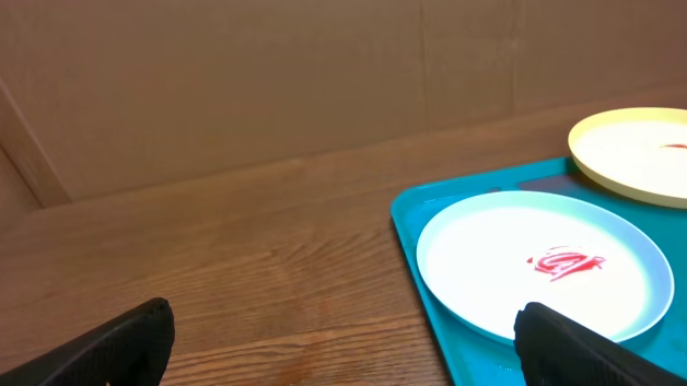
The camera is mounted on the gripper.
the camera and the spot at pixel (x=83, y=226) less than 330 mm apart?
=> no
Please verify whether the lens is less than 220 mm from the spot at pixel (x=379, y=18).
=> no
I'd like the distance from the camera to the spot at pixel (x=365, y=149). Use mm.
=> 588 mm
